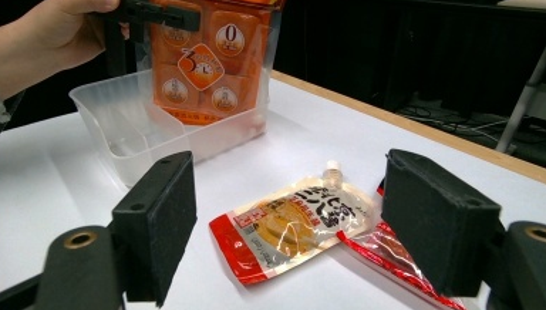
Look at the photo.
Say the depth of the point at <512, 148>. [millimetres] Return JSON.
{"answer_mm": 1602}
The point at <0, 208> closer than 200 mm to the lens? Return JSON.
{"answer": false}
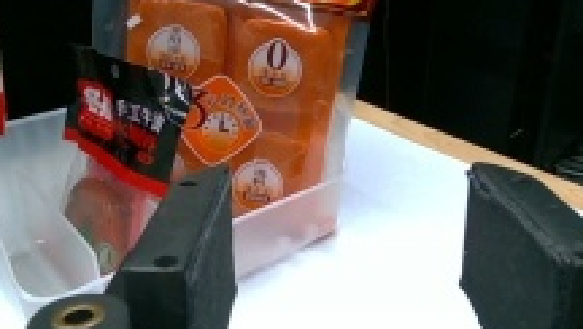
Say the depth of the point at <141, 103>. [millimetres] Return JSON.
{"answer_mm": 334}
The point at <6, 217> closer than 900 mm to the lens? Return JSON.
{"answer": true}
